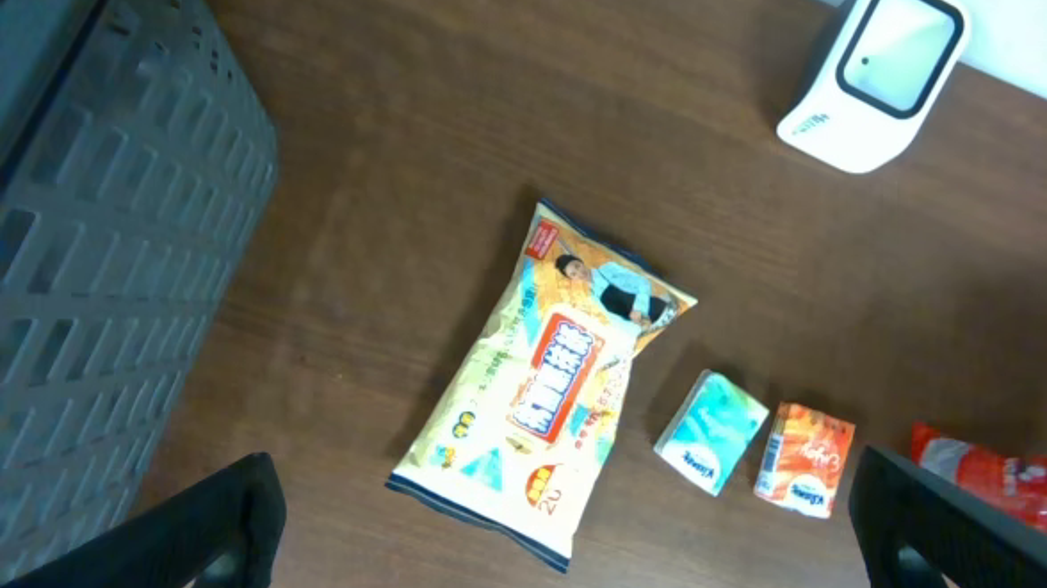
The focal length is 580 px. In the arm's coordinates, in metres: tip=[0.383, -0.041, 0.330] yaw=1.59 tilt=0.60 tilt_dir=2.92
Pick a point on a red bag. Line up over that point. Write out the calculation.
Red bag: pixel (1042, 490)
Going straight down, the gripper lands at: (495, 381)
Gap right in the picture ≈ 0.363 m
Gap up in the picture ≈ -0.068 m
Picture right, in the arm's axes = (cos(yaw), sin(yaw)) = (cos(1.59), sin(1.59)) = (-0.019, 1.000)
Picture up, in the arm's axes = (-sin(yaw), cos(yaw)) = (-1.000, -0.019)
Move = gap right * picture right + gap up * picture up = 0.363 * (-0.019, 1.000) + (-0.068) * (-1.000, -0.019) = (0.061, 0.364) m
Goal = tip + move = (0.383, -0.041) + (0.061, 0.364) = (0.444, 0.323) m
Length of the move = sqrt(0.061^2 + 0.364^2) = 0.369 m
Already lined up (within 0.02 m)? 0.369 >= 0.02, so no
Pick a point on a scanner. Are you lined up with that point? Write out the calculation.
Scanner: pixel (878, 65)
Going straight down, the gripper lands at: (495, 381)
Gap right in the picture ≈ 0.274 m
Gap up in the picture ≈ 0.234 m
Picture right, in the arm's axes = (cos(yaw), sin(yaw)) = (cos(1.59), sin(1.59)) = (-0.019, 1.000)
Picture up, in the arm's axes = (-sin(yaw), cos(yaw)) = (-1.000, -0.019)
Move = gap right * picture right + gap up * picture up = 0.274 * (-0.019, 1.000) + 0.234 * (-1.000, -0.019) = (-0.239, 0.270) m
Goal = tip + move = (0.383, -0.041) + (-0.239, 0.270) = (0.144, 0.229) m
Length of the move = sqrt((-0.239)^2 + 0.270^2) = 0.361 m
Lined up (within 0.02 m)? 0.361 >= 0.02, so no
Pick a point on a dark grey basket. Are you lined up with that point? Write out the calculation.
Dark grey basket: pixel (107, 221)
Going straight down, the gripper lands at: (495, 381)
Gap right in the picture ≈ -0.159 m
Gap up in the picture ≈ 0.069 m
Picture right, in the arm's axes = (cos(yaw), sin(yaw)) = (cos(1.59), sin(1.59)) = (-0.019, 1.000)
Picture up, in the arm's axes = (-sin(yaw), cos(yaw)) = (-1.000, -0.019)
Move = gap right * picture right + gap up * picture up = -0.159 * (-0.019, 1.000) + 0.069 * (-1.000, -0.019) = (-0.066, -0.160) m
Goal = tip + move = (0.383, -0.041) + (-0.066, -0.160) = (0.317, -0.201) m
Length of the move = sqrt((-0.066)^2 + (-0.160)^2) = 0.173 m
Lined up (within 0.02 m)? 0.173 >= 0.02, so no
